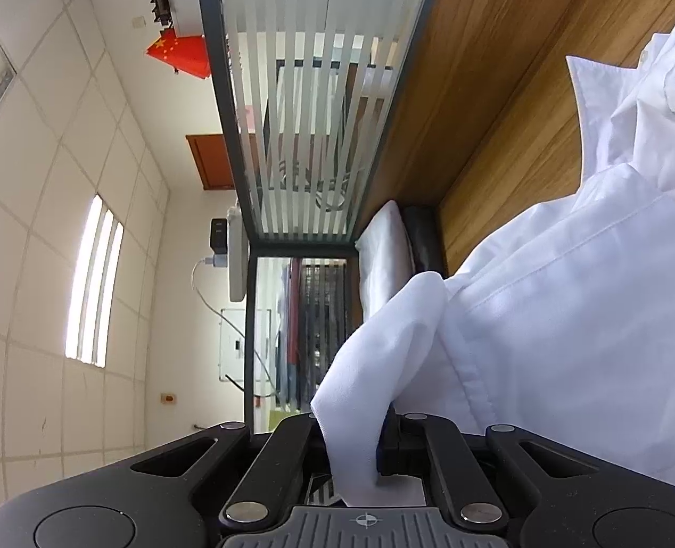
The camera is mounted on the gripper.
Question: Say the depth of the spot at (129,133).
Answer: 3.04 m

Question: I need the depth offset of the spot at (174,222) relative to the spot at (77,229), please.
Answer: 1.86 m

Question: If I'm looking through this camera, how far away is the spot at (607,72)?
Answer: 0.24 m

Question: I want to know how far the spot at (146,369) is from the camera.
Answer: 3.64 m

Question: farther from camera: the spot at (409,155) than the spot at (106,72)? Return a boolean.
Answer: False

